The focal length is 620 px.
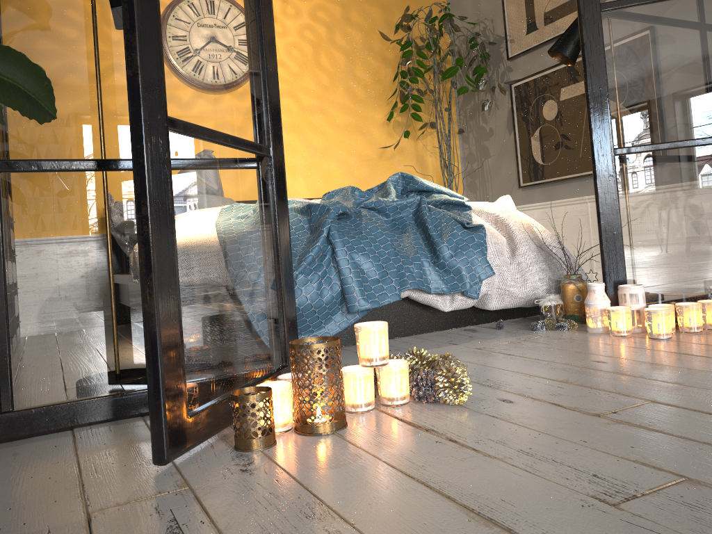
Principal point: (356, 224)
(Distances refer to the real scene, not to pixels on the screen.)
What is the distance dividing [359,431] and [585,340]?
114cm

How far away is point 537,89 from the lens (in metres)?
4.46

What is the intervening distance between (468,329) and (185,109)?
1659mm

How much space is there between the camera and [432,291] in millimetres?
2390

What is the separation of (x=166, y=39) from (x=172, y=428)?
0.77 meters

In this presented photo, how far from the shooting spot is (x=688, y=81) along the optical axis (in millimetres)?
2246

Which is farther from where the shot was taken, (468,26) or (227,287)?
(468,26)

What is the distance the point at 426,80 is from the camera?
510 cm

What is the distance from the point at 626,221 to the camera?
7.57ft

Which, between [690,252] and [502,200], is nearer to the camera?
[690,252]

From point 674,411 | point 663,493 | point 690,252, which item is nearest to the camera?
point 663,493

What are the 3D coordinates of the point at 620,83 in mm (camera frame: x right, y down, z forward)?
(997, -532, 2319)

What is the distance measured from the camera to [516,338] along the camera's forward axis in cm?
224

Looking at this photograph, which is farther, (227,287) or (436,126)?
(436,126)

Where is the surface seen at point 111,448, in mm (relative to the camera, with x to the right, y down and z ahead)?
(-513, 468, 1291)

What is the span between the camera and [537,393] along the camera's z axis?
1.46m

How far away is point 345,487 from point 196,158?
74cm

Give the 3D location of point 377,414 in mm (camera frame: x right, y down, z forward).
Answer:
(48, 428, 1392)

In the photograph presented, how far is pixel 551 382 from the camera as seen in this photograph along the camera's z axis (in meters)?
1.55

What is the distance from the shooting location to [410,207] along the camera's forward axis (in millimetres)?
2641

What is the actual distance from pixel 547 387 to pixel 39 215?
1.30 meters

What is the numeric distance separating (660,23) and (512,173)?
2.53 meters

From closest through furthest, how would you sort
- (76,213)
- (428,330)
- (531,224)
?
(76,213), (428,330), (531,224)
